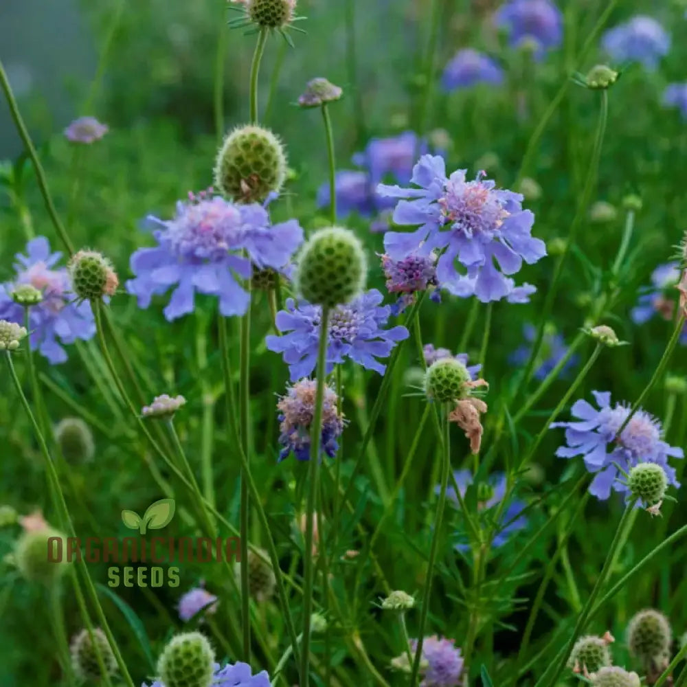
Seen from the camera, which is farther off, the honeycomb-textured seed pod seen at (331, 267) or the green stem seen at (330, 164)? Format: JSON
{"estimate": "green stem"}

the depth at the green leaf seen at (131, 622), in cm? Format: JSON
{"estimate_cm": 46.8}

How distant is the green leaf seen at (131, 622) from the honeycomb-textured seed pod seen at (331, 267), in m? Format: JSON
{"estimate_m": 0.149}

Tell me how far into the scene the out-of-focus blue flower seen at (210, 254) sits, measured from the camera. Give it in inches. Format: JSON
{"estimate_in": 16.2}

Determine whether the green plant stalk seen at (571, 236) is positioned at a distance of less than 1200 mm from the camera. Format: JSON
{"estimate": true}

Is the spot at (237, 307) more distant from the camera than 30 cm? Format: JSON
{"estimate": true}

